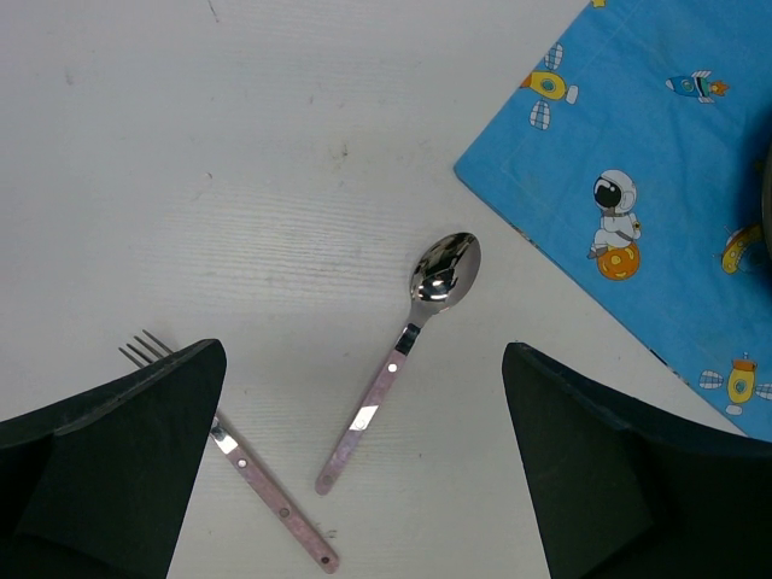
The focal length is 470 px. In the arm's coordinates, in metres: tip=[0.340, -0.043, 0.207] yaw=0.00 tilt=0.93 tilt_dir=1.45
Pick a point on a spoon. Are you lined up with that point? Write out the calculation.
Spoon: at (399, 360)
Spot straight below the gripper: (334, 331)
Gap right in the picture ≈ 0.047 m
Gap up in the picture ≈ -0.021 m
Picture right, in the arm's axes = (cos(yaw), sin(yaw)) = (cos(0.00), sin(0.00)) = (1.000, 0.000)
Picture up, in the arm's axes = (-sin(yaw), cos(yaw)) = (0.000, 1.000)
Move = gap right × picture right + gap up × picture up = 0.047 × (1.000, 0.000) + (-0.021) × (0.000, 1.000) = (0.047, -0.021) m
Goal = tip + move = (0.340, -0.043) + (0.047, -0.021) = (0.387, -0.064) m
Length of the move = √(0.047² + (-0.021)²) = 0.051 m
Lined up (within 0.02 m)? 0.051 ≥ 0.02, so no
